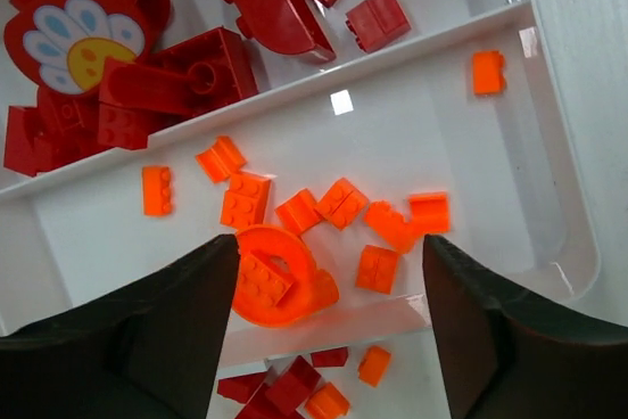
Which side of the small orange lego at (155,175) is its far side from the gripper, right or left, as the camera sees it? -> left
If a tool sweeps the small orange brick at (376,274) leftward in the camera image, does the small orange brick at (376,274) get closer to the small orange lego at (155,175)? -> yes
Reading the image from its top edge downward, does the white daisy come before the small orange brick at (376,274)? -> yes
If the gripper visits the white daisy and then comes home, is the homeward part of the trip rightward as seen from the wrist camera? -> yes
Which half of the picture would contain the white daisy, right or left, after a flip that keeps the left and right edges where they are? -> left
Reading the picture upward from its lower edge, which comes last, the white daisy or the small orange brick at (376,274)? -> the white daisy
